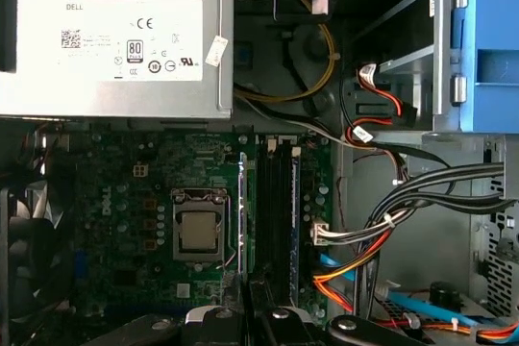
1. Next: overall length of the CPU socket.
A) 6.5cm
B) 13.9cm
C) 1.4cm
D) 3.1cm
A
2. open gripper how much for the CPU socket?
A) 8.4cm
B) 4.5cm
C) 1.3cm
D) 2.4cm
B
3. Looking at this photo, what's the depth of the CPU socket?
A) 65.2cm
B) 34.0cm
B
